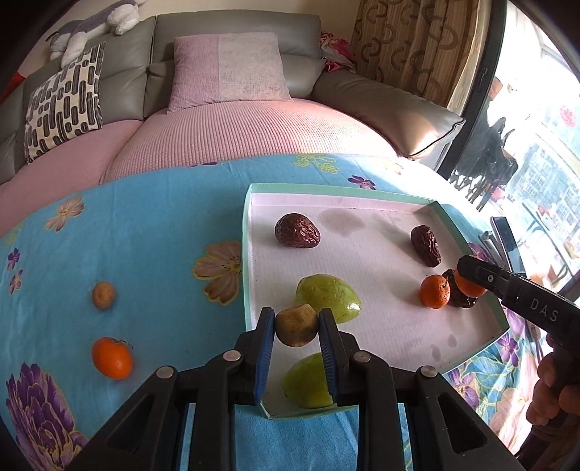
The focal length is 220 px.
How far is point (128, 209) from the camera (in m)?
0.228
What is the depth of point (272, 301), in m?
0.188
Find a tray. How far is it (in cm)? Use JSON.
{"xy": [417, 335], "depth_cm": 18.4}
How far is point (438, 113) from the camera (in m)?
0.473
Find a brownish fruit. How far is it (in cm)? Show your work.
Location: (295, 325)
Opposite edges: (292, 306), (302, 346)
Size in pixels = √((302 - 292)² + (346 - 306)²) = 41 px
Physical size ≈ 2.2 cm
Depth = focal length × physical size / size in pixels = 220 × 2.2 / 41 = 11.8 cm
